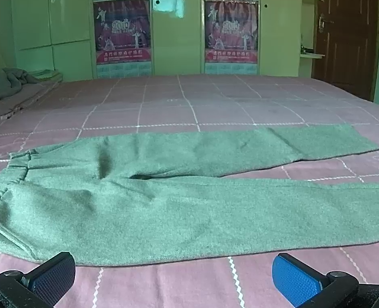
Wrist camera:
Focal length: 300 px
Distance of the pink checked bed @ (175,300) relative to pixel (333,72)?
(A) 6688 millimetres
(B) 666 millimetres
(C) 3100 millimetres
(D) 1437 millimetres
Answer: (C)
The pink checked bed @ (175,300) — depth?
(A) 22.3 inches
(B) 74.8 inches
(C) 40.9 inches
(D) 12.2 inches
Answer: (D)
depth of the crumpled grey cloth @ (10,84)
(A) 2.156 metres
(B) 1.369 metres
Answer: (B)
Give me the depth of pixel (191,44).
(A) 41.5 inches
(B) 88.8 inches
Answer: (B)
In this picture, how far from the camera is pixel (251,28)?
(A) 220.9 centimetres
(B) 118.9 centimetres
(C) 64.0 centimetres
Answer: (A)
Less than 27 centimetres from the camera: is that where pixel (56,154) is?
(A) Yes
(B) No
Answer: (B)
